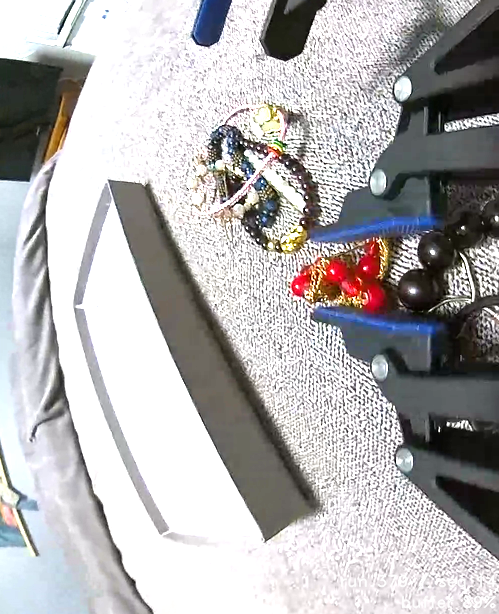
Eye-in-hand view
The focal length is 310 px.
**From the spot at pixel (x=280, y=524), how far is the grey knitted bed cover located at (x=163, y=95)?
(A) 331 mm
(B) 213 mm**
A

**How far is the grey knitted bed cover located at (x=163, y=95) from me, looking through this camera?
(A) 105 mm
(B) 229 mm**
B

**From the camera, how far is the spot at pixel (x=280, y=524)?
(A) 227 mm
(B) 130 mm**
B

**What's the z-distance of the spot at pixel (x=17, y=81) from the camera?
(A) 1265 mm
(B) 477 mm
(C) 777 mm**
C

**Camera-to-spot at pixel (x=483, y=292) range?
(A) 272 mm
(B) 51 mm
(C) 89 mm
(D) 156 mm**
C

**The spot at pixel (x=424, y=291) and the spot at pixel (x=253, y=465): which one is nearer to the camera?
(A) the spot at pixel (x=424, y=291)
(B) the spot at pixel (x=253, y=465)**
A

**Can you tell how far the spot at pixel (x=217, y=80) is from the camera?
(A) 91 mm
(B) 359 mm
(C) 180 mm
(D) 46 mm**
C

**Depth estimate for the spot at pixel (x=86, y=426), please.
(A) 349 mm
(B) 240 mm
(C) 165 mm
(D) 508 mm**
D

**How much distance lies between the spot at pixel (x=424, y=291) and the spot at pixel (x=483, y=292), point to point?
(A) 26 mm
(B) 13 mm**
A

